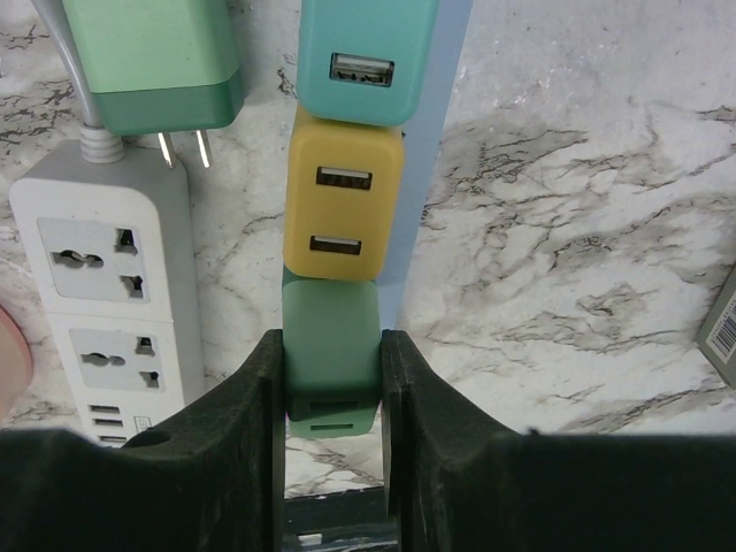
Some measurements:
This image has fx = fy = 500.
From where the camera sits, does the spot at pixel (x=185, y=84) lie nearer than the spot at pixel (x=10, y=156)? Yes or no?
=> yes
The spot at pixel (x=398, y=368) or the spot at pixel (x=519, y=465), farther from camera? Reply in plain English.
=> Of the spot at pixel (x=398, y=368) and the spot at pixel (x=519, y=465), the one with the larger depth is the spot at pixel (x=398, y=368).
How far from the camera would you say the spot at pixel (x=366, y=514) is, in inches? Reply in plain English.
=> The distance from the camera to the spot at pixel (x=366, y=514) is 13.1 inches.
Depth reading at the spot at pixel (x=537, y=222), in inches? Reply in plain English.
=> The scene depth at the spot at pixel (x=537, y=222) is 8.1 inches.
